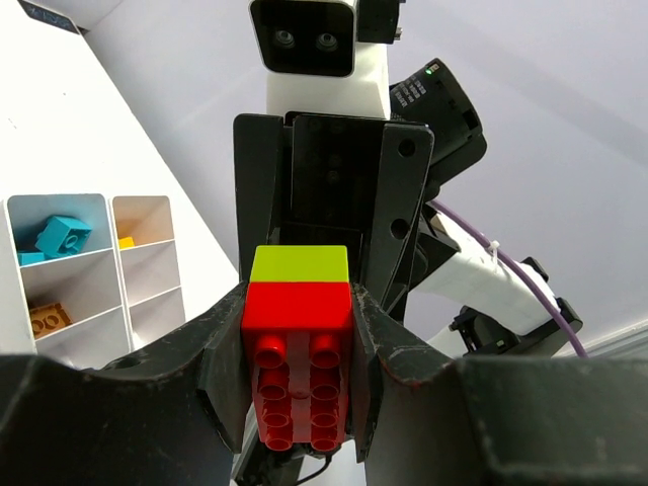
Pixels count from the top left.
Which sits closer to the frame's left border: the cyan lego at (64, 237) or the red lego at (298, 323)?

The cyan lego

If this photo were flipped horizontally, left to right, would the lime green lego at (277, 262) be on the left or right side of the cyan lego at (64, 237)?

Left

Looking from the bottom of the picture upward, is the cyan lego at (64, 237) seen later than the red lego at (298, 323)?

Yes

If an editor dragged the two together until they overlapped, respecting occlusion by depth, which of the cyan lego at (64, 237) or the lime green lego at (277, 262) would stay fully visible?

The lime green lego

